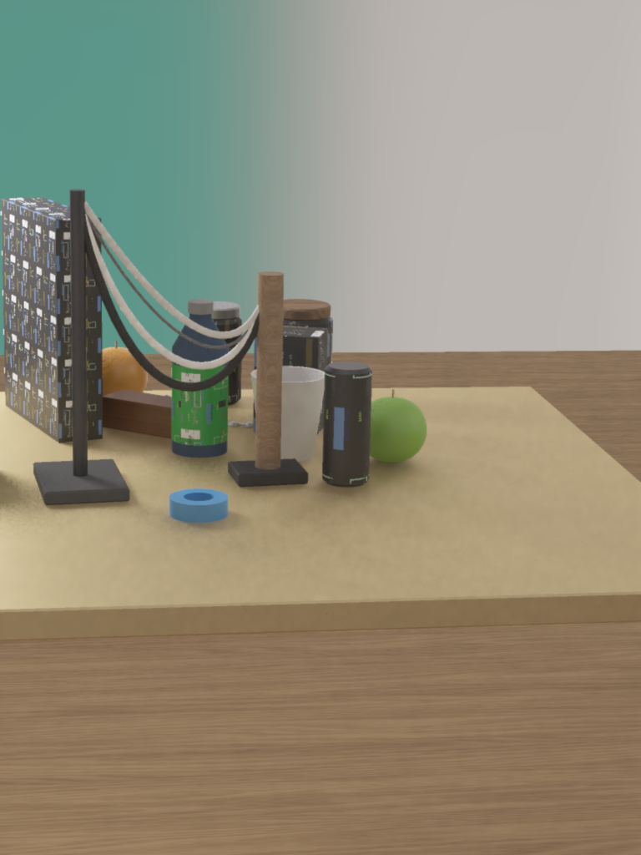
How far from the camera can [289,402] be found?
2.066m

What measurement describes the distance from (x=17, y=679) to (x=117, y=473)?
1.724 meters

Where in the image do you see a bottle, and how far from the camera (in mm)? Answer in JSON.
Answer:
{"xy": [204, 407], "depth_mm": 2090}

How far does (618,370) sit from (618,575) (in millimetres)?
4954

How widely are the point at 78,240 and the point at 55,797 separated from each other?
146.7 centimetres

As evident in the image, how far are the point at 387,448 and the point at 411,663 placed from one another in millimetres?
1726

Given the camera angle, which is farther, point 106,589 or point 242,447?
point 242,447

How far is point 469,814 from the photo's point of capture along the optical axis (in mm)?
3058

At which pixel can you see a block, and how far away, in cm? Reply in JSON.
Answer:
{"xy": [138, 412], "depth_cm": 220.3}

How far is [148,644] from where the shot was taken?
3.799m

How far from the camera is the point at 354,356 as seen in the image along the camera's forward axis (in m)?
6.719

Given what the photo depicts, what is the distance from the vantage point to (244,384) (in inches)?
245.09

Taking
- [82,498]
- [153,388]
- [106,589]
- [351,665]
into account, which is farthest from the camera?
[153,388]

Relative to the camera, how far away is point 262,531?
1.831 meters

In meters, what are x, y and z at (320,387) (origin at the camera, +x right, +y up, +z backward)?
(0.000, 0.046, -2.082)

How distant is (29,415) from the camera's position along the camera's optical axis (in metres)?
2.244

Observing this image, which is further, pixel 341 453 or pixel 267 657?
pixel 267 657

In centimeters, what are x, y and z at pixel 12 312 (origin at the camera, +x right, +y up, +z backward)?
(-39.1, 14.6, -227.0)

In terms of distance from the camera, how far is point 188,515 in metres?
1.854
